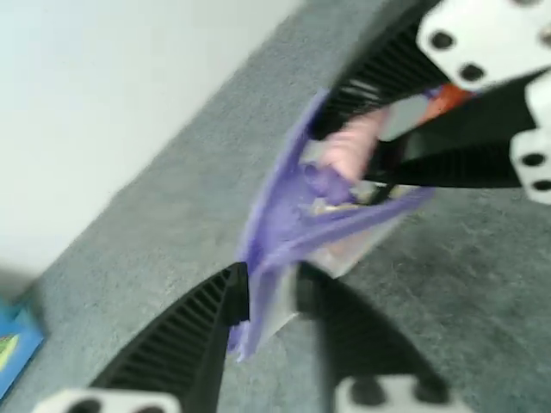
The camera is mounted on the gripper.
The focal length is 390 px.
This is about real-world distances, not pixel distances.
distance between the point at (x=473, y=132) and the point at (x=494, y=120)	0.6 centimeters
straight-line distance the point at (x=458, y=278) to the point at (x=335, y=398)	23.7 centimeters
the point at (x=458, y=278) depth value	27.8 centimeters
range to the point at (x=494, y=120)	10.5 centimeters
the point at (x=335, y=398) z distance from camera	7.5 centimeters
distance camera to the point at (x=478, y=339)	26.0 centimeters
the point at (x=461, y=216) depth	29.4 centimeters
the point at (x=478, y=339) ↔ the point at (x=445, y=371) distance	3.0 centimeters
